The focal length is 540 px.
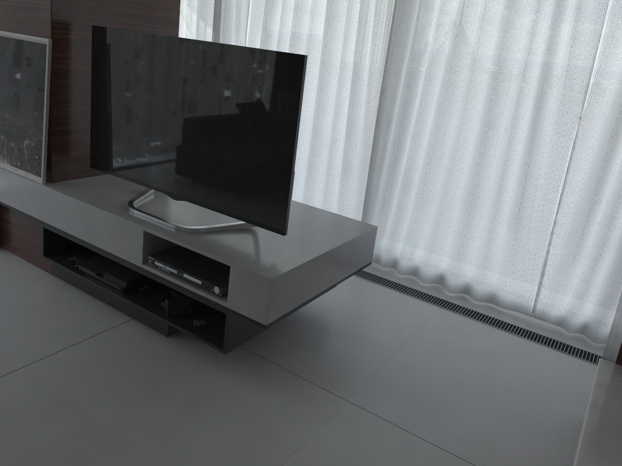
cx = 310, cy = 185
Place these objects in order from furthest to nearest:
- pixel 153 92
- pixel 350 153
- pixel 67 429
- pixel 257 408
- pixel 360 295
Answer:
pixel 350 153
pixel 360 295
pixel 153 92
pixel 257 408
pixel 67 429

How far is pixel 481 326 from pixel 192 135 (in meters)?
1.79

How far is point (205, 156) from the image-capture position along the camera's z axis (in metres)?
2.29

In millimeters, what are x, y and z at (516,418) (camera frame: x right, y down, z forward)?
(814, 927, 2131)

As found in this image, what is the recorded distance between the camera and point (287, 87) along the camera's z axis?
6.59 feet

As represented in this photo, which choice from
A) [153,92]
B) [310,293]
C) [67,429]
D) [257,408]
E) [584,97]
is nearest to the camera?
[67,429]

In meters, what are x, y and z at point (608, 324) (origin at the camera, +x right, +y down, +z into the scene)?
(1.52, 0.72, 2.75)

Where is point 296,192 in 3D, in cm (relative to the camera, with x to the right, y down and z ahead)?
(-10, 5, 375)

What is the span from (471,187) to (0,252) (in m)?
2.66

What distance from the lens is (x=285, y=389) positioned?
7.00 ft

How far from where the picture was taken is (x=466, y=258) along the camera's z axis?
122 inches

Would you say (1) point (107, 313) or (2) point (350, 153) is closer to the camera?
(1) point (107, 313)

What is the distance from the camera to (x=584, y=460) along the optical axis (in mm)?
841

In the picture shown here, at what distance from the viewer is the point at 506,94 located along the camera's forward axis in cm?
288

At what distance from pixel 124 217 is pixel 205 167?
424 millimetres

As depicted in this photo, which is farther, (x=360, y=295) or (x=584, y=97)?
(x=360, y=295)

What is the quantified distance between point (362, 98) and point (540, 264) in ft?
4.66

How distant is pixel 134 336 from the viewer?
236cm

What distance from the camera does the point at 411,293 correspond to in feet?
10.4

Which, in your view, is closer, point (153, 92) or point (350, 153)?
point (153, 92)

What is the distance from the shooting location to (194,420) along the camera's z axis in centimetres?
190

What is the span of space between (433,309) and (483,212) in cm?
62

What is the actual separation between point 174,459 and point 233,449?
7.7 inches
